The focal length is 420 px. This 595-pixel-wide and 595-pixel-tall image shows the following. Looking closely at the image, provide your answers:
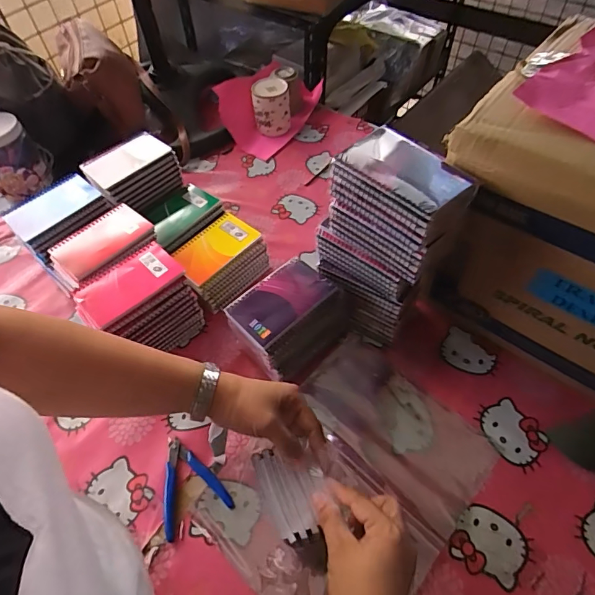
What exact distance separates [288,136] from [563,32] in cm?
56.2

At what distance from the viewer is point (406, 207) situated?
42.0 centimetres

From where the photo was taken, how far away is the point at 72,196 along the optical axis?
662mm

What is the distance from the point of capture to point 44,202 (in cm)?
64.7

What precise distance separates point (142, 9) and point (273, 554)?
3.425 feet

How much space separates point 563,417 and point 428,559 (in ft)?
0.837

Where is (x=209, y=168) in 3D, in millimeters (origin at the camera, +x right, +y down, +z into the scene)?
(-187, -275, 906)

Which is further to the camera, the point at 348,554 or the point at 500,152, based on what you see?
the point at 500,152

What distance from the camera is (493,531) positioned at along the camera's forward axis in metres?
0.494

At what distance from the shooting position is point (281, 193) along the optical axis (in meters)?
0.853

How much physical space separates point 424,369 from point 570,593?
28.8 cm

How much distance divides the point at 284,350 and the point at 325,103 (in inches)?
29.88

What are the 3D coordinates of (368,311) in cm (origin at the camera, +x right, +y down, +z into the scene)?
(10.1, 2.0, 60.6)

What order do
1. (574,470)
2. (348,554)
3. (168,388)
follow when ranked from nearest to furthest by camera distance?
(348,554)
(168,388)
(574,470)

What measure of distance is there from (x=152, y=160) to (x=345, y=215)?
1.280ft

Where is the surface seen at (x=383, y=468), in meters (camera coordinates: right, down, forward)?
(0.109, 0.218, 0.539)

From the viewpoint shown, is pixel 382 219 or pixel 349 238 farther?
pixel 349 238

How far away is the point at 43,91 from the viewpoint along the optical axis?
808mm

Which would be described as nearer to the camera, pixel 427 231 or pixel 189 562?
pixel 427 231

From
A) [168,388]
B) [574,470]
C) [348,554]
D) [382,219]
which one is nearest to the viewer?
[348,554]

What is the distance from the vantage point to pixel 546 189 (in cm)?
41.2

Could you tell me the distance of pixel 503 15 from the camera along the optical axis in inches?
56.70

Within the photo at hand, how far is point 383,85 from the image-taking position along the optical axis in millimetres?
1202
